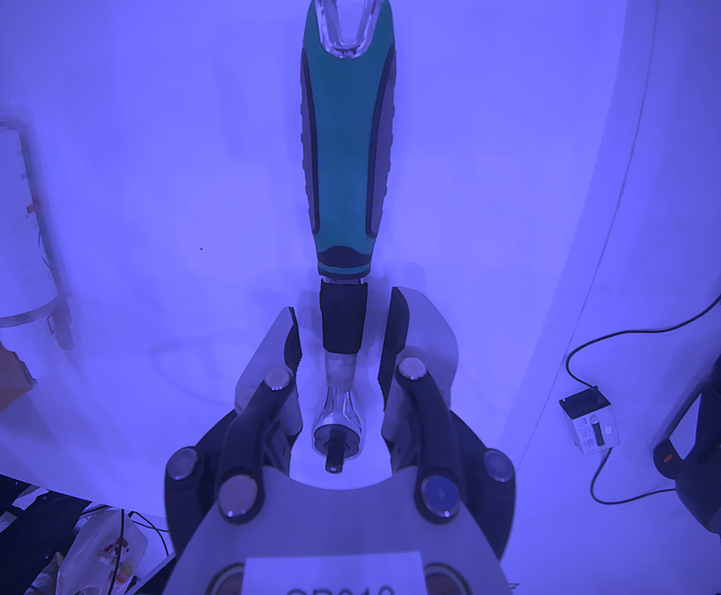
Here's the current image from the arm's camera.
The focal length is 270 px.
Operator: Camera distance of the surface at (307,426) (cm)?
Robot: In camera coordinates, the surface at (307,426) has a depth of 18.2 centimeters.
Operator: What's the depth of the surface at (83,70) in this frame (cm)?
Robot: Judging by eye, the surface at (83,70) is 9.7 centimeters from the camera.
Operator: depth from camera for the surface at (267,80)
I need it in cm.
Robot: Looking through the camera, the surface at (267,80) is about 9.7 centimeters away.
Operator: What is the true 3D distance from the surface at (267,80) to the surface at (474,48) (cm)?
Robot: The 3D distance between the surface at (267,80) and the surface at (474,48) comes to 7.5 centimeters.
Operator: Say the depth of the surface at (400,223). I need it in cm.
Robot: The camera sees the surface at (400,223) at a depth of 11.8 centimeters.
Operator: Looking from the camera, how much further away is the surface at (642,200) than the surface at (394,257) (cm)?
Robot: The distance from the camera to the surface at (642,200) exceeds that to the surface at (394,257) by 55.7 centimeters.
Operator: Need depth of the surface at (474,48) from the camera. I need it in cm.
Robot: Seen from the camera, the surface at (474,48) lies at a depth of 8.9 centimeters.
